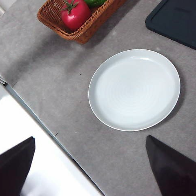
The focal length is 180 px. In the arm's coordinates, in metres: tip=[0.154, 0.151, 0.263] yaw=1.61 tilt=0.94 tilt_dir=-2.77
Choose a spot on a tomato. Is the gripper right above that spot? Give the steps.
Tomato: at (75, 14)
Spot straight below the gripper: (146, 177)
Gap right in the image ≈ -0.107 m
Gap up in the image ≈ 0.361 m
Image right, in the arm's axes = (cos(yaw), sin(yaw)) = (cos(1.61), sin(1.61)) = (-0.039, 0.999)
Image up, in the arm's axes = (-sin(yaw), cos(yaw)) = (-0.999, -0.039)
Move = gap right * image right + gap up * image up = -0.107 * (-0.039, 0.999) + 0.361 * (-0.999, -0.039) = (-0.356, -0.121) m
New position = tip + move = (0.154, 0.151) + (-0.356, -0.121) = (-0.202, 0.030) m
Length of the move = sqrt((-0.356)^2 + (-0.121)^2) = 0.376 m
Lined up (within 0.02 m)? 0.376 >= 0.02, so no
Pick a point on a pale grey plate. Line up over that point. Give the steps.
Pale grey plate: at (135, 89)
Spot straight below the gripper: (146, 177)
Gap right in the image ≈ 0.003 m
Gap up in the image ≈ 0.169 m
Image right, in the arm's axes = (cos(yaw), sin(yaw)) = (cos(1.61), sin(1.61)) = (-0.039, 0.999)
Image up, in the arm's axes = (-sin(yaw), cos(yaw)) = (-0.999, -0.039)
Move = gap right * image right + gap up * image up = 0.003 * (-0.039, 0.999) + 0.169 * (-0.999, -0.039) = (-0.169, -0.004) m
New position = tip + move = (0.154, 0.151) + (-0.169, -0.004) = (-0.015, 0.147) m
Length of the move = sqrt((-0.169)^2 + (-0.004)^2) = 0.169 m
Lined up already (within 0.02 m)? 0.169 >= 0.02, so no
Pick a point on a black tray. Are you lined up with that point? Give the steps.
Black tray: at (185, 20)
Spot straight below the gripper: (146, 177)
Gap right in the image ≈ 0.128 m
Gap up in the image ≈ 0.312 m
Image right, in the arm's axes = (cos(yaw), sin(yaw)) = (cos(1.61), sin(1.61)) = (-0.039, 0.999)
Image up, in the arm's axes = (-sin(yaw), cos(yaw)) = (-0.999, -0.039)
Move = gap right * image right + gap up * image up = 0.128 * (-0.039, 0.999) + 0.312 * (-0.999, -0.039) = (-0.317, 0.116) m
New position = tip + move = (0.154, 0.151) + (-0.317, 0.116) = (-0.163, 0.267) m
Length of the move = sqrt((-0.317)^2 + 0.116^2) = 0.338 m
Lined up (within 0.02 m)? 0.338 >= 0.02, so no
